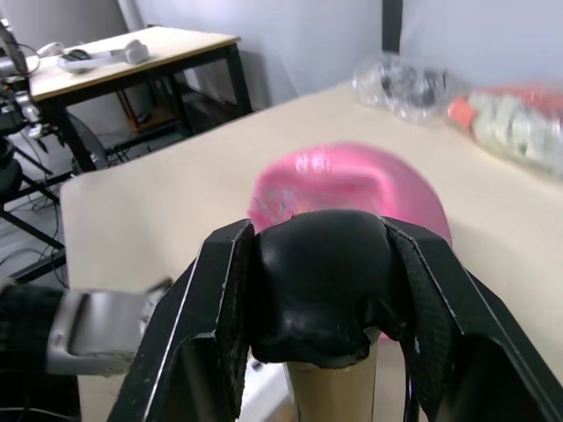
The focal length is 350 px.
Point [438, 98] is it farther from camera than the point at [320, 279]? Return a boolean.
True
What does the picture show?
It shows a black gripper at a pale table, with a glossy black and tan object between its fingers and a pink rounded object behind.
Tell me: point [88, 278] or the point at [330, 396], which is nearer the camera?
The point at [330, 396].
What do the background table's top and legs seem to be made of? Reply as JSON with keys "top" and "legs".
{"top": "wood or wood laminate", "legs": "metal"}
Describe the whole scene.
A black gripper holds an object with a rounded, glossy black top and a tan lower part over a pale tabletop. A shiny pink rounded object sits just behind it, with clear plastic-wrapped items farther back. Another table with a light top and dark legs stands in the background at the upper left.
